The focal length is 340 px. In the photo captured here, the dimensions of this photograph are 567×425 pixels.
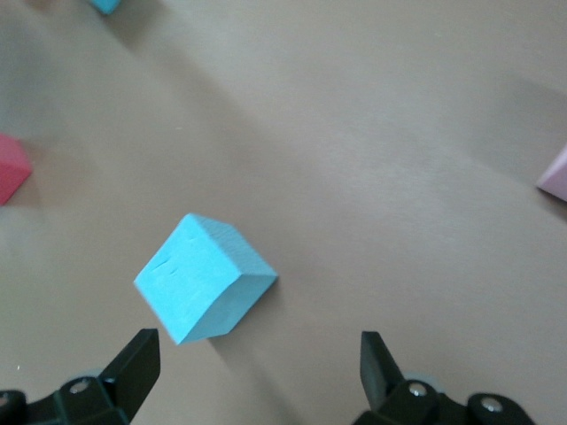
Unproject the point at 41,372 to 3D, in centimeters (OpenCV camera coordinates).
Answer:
(-23.8, 15.5, 33.1)

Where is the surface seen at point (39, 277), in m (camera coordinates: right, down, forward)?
(-0.259, 0.067, 0.357)

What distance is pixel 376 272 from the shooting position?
23.9cm

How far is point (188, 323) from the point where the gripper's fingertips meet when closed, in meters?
0.07

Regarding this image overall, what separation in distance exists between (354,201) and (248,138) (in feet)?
0.36

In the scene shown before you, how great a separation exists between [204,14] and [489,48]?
0.857 feet

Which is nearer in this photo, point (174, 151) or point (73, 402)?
point (73, 402)

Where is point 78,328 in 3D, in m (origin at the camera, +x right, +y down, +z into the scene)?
(-0.199, 0.109, 0.325)

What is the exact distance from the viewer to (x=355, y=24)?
0.28 metres

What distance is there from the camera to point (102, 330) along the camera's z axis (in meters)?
0.32

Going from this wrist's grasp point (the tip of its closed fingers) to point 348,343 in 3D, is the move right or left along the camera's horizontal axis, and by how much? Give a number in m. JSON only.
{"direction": "right", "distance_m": 0.054}

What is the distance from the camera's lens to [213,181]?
0.30 metres

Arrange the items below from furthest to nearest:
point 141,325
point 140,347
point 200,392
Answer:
point 141,325, point 200,392, point 140,347

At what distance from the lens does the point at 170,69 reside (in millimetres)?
344

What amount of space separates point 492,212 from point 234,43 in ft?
0.86

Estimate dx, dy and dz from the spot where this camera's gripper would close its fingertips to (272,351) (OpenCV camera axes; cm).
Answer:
(0.1, 4.3, 9.1)

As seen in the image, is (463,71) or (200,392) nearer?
(463,71)

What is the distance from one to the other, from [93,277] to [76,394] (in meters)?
0.26

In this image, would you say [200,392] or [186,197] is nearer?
[200,392]

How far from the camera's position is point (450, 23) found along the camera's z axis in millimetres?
252

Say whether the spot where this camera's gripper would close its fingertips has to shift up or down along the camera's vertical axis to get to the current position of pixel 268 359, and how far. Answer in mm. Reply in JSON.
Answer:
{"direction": "down", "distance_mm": 49}

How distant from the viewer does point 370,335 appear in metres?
0.14

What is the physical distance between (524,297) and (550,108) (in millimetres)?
122

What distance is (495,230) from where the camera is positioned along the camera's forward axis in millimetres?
217

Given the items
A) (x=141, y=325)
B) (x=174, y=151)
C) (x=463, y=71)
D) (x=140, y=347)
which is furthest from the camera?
(x=174, y=151)

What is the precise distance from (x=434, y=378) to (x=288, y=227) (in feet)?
0.46

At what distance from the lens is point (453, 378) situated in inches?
8.29
